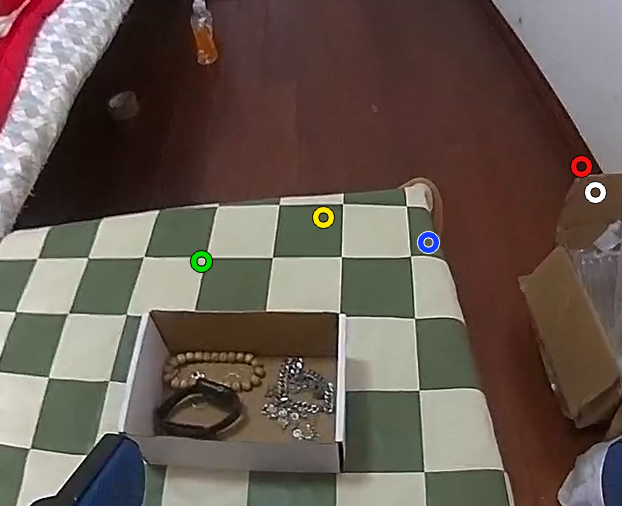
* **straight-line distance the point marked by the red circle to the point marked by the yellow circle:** 98.4 centimeters.
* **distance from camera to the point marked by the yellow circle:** 65.5 centimeters.
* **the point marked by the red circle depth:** 132.6 centimeters.
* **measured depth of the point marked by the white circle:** 88.1 centimeters.
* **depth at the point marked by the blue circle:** 62.2 centimeters.
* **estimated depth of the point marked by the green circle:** 62.4 centimeters.
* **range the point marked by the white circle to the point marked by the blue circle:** 45.9 centimeters.
